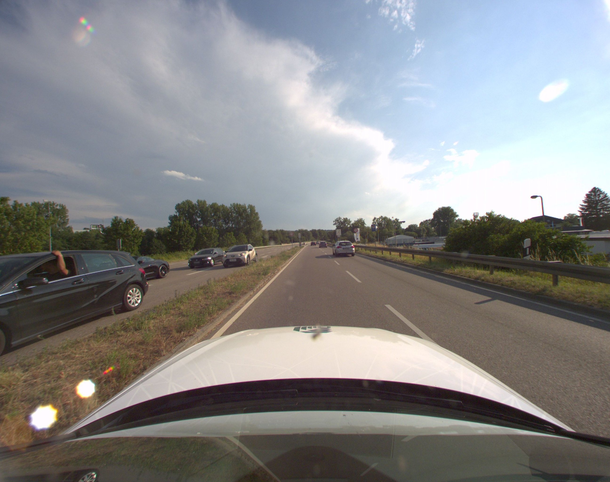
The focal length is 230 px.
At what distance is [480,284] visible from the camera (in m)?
7.13

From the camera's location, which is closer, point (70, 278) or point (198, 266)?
point (70, 278)

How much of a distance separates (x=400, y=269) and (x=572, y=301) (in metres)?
6.88

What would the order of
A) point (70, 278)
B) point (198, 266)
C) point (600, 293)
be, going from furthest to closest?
1. point (198, 266)
2. point (600, 293)
3. point (70, 278)

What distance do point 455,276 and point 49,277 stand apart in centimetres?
1112

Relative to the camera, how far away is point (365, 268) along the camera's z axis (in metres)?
12.1

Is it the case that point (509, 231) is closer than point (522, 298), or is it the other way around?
point (522, 298)

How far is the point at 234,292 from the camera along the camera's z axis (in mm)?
6324

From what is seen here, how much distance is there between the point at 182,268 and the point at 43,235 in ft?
78.4

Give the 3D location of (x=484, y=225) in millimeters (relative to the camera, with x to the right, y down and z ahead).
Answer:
(8546, -668, 11158)

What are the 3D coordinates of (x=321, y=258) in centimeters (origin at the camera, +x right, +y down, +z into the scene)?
(108, 164, 2002)

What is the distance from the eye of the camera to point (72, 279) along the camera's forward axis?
4475 mm

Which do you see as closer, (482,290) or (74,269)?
(74,269)

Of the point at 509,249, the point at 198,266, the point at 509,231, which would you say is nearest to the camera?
the point at 509,249

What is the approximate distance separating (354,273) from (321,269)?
86.4 inches

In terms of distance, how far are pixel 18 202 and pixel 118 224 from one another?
537 inches

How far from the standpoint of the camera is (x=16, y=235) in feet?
81.0

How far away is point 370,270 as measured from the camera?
11.6 m

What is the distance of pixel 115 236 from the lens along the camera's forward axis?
4015cm

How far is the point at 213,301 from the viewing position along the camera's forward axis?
196 inches

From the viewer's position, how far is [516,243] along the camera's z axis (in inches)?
394

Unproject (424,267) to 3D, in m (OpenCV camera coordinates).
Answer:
(5.49, 1.33, 10.85)

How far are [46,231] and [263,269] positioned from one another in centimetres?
3479
